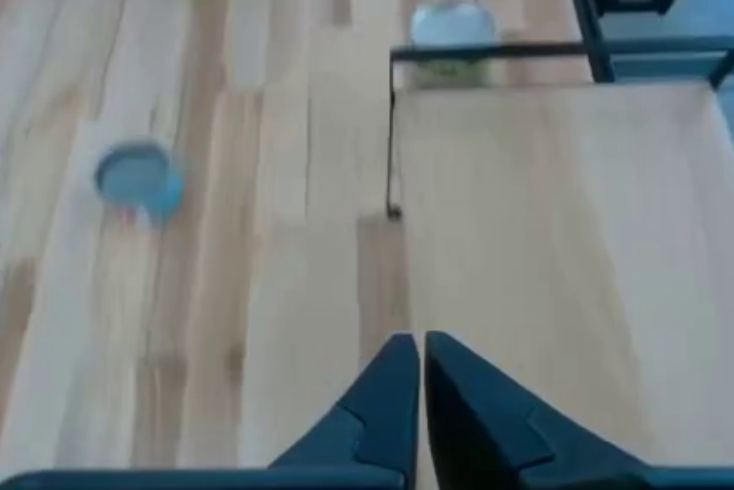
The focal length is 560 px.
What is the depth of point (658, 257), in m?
0.298
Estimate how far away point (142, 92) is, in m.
0.544
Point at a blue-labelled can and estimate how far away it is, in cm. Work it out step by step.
Pixel: (141, 184)
Opposite edges: (102, 158), (181, 197)
Size in the image = sqrt((181 - 102)^2 + (197 - 158)^2) = 88 px
Actual size: about 7.3 cm
Distance = focal length * actual size / size in the image = 560 * 7.3 / 88 = 46.5 cm
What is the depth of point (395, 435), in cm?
6.6
